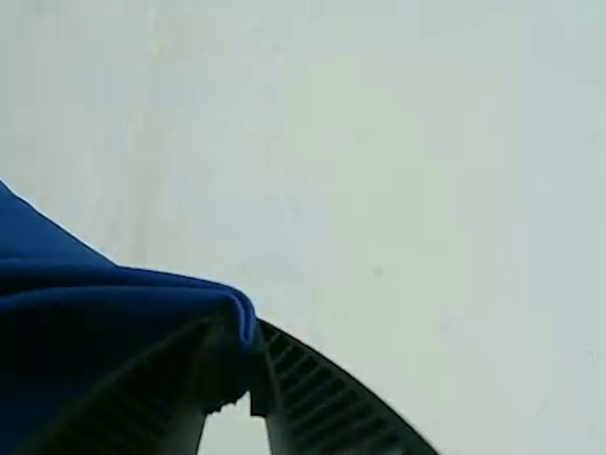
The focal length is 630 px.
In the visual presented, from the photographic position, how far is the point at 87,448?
0.090 m

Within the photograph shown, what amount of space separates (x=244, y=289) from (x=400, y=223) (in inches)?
3.72

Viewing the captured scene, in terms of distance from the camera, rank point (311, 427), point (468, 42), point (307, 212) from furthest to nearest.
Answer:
point (468, 42), point (307, 212), point (311, 427)

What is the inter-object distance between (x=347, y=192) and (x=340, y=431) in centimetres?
23.6

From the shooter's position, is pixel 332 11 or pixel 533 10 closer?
pixel 332 11

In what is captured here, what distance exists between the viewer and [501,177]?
1.206 feet

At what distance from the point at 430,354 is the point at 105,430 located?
0.840 ft

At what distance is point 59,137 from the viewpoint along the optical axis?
0.275 m

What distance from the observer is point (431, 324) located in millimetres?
333

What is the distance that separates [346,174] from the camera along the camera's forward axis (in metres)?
0.329

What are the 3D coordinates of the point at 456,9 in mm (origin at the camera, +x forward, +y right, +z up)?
(378, 90, 127)

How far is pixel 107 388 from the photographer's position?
104mm

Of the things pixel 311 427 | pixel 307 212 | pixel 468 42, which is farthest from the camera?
pixel 468 42

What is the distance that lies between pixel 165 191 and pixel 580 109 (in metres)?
0.264

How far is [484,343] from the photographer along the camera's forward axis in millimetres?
343

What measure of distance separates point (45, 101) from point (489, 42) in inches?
9.95

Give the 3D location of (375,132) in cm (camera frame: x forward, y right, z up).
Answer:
(34.0, 3.9, 5.1)

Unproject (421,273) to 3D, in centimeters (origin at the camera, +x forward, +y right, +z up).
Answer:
(33.6, 6.3, -2.4)

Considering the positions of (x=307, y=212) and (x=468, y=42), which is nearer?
(x=307, y=212)

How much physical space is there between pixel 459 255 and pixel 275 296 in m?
0.110

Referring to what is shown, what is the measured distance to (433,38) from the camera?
367mm

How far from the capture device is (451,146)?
358 mm
